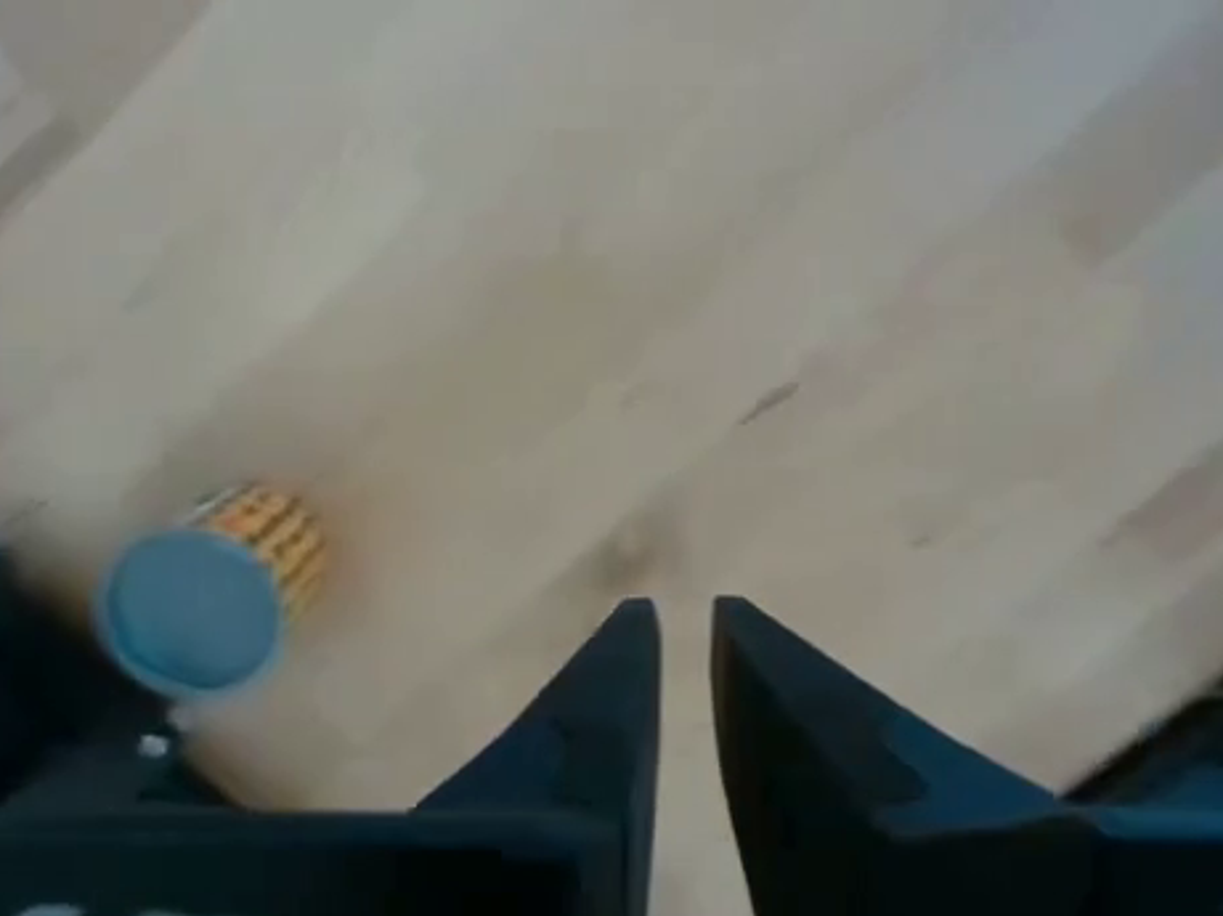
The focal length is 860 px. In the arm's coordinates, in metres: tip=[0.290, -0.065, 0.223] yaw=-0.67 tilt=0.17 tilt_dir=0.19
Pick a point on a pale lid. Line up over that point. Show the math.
Pale lid: pixel (194, 609)
Spot straight below the gripper: (553, 409)
Gap right in the picture ~ -0.129 m
Gap up in the picture ~ -0.061 m
Picture right, in the arm's axes = (cos(yaw), sin(yaw)) = (cos(-0.67), sin(-0.67)) = (0.784, -0.621)
Picture up, in the arm's axes = (-sin(yaw), cos(yaw)) = (0.621, 0.784)
Move = gap right * picture right + gap up * picture up = -0.129 * (0.784, -0.621) + (-0.061) * (0.621, 0.784) = (-0.139, 0.032) m
Target = tip + move = (0.290, -0.065) + (-0.139, 0.032) = (0.151, -0.033) m
Distance to move = sqrt((-0.139)**2 + 0.032**2) = 0.143 m
Lined up already (within 0.02 m)? 0.143 >= 0.02, so no
